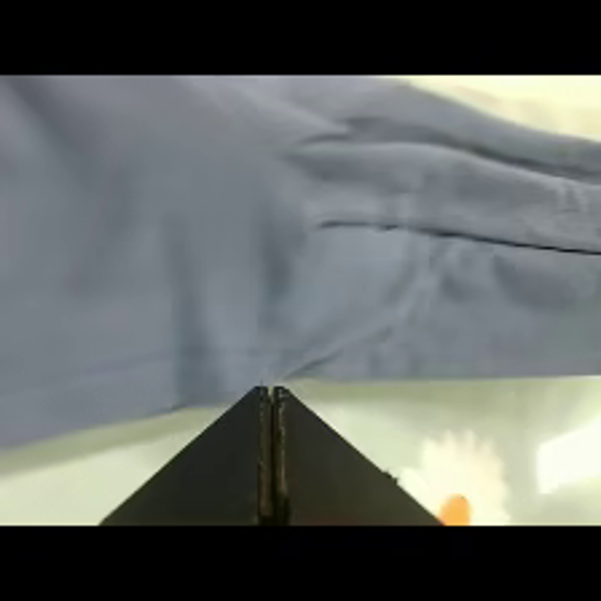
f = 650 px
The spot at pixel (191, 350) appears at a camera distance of 28.1 centimeters.
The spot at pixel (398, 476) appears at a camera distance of 36.6 centimeters.
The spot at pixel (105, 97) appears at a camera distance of 25.0 centimeters.
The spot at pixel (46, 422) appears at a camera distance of 24.1 centimeters.
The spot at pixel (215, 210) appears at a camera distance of 28.7 centimeters.
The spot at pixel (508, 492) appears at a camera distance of 43.5 centimeters.
